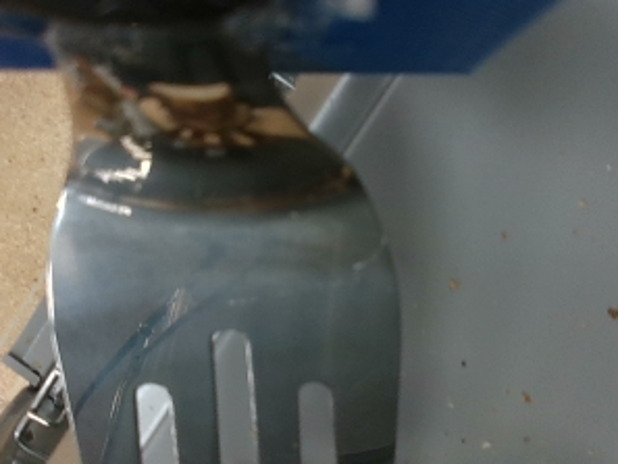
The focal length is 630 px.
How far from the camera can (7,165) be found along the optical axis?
0.372m

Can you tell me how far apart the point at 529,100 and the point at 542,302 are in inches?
1.75

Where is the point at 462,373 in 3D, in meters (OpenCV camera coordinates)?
(0.035, 0.032, 0.143)

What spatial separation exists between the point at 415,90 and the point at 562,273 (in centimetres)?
5.2

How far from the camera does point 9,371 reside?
394mm

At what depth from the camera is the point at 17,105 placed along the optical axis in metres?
0.367

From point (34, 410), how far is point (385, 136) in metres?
0.203

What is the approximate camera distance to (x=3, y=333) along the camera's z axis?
389 millimetres

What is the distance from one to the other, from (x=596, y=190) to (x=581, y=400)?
0.158 feet

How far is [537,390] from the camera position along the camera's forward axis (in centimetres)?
14.4

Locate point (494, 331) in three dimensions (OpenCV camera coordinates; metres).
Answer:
(0.041, 0.022, 0.142)

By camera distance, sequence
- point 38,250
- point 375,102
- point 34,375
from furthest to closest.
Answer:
point 38,250 > point 34,375 > point 375,102

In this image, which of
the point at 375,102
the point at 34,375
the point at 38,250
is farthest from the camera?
the point at 38,250

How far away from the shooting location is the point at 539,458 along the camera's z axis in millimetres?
147

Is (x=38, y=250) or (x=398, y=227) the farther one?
(x=38, y=250)

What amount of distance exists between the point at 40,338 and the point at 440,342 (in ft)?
0.801

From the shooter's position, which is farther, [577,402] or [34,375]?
[34,375]

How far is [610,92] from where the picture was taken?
135 millimetres

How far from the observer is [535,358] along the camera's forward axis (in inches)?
5.64

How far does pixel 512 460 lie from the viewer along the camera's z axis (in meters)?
0.147

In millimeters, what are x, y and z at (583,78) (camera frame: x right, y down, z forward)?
(58, -33, 134)
